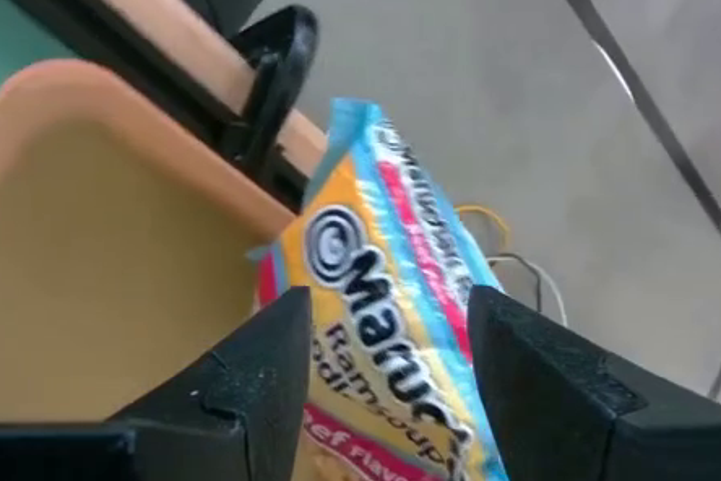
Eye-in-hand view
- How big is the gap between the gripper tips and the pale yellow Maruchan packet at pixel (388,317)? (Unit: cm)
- 5.0 cm
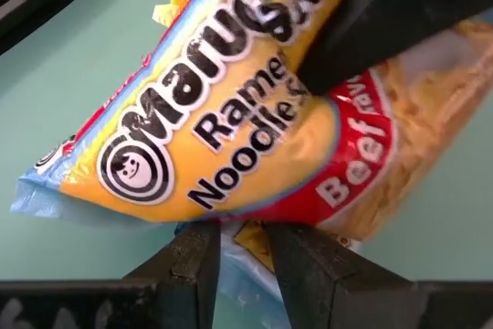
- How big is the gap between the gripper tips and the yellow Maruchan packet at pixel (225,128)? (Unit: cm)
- 4.4 cm
